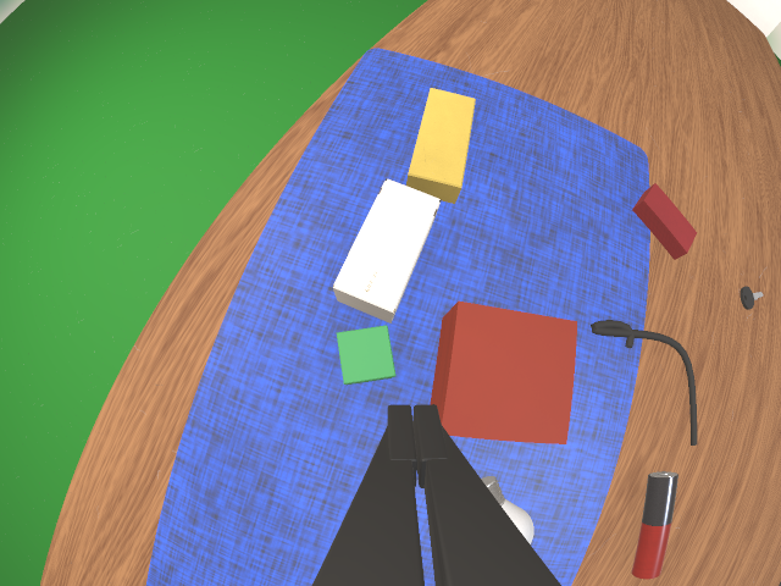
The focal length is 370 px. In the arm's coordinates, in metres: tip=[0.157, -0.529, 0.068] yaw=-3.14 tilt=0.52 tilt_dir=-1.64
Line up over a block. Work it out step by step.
Block: pixel (365, 354)
Going straight down, the gripper lands at: (401, 411)
Gap right in the image ≈ -0.019 m
Gap up in the image ≈ 0.027 m
Image right, in the arm's axes = (cos(yaw), sin(yaw)) = (cos(-3.14), sin(-3.14)) = (-1.000, -0.002)
Image up, in the arm's axes = (-sin(yaw), cos(yaw)) = (0.002, -1.000)
Move = gap right * image right + gap up * image up = -0.019 * (-1.000, -0.002) + 0.027 * (0.002, -1.000) = (0.019, -0.027) m
Goal = tip + move = (0.157, -0.529) + (0.019, -0.027) = (0.176, -0.556) m
Length of the move = sqrt(0.019^2 + (-0.027)^2) = 0.033 m
Lined up to begin with (within 0.02 m)? 0.033 >= 0.02, so no
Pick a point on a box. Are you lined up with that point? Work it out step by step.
Box: pixel (386, 250)
Going straight down, the gripper lands at: (401, 411)
Gap right in the image ≈ -0.010 m
Gap up in the image ≈ 0.076 m
Image right, in the arm's axes = (cos(yaw), sin(yaw)) = (cos(-3.14), sin(-3.14)) = (-1.000, -0.002)
Image up, in the arm's axes = (-sin(yaw), cos(yaw)) = (0.002, -1.000)
Move = gap right * image right + gap up * image up = -0.010 * (-1.000, -0.002) + 0.076 * (0.002, -1.000) = (0.010, -0.076) m
Goal = tip + move = (0.157, -0.529) + (0.010, -0.076) = (0.167, -0.605) m
Length of the move = sqrt(0.010^2 + (-0.076)^2) = 0.077 m
Lined up (within 0.02 m)? 0.077 >= 0.02, so no
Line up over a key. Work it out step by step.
Key: pixel (748, 297)
Going straight down, the gripper lands at: (401, 411)
Gap right in the image ≈ 0.302 m
Gap up in the image ≈ 0.063 m
Image right, in the arm's axes = (cos(yaw), sin(yaw)) = (cos(-3.14), sin(-3.14)) = (-1.000, -0.002)
Image up, in the arm's axes = (-sin(yaw), cos(yaw)) = (0.002, -1.000)
Move = gap right * image right + gap up * image up = 0.302 * (-1.000, -0.002) + 0.063 * (0.002, -1.000) = (-0.302, -0.064) m
Goal = tip + move = (0.157, -0.529) + (-0.302, -0.064) = (-0.145, -0.593) m
Length of the move = sqrt((-0.302)^2 + (-0.064)^2) = 0.309 m
Lined up to begin with (within 0.02 m)? 0.309 >= 0.02, so no
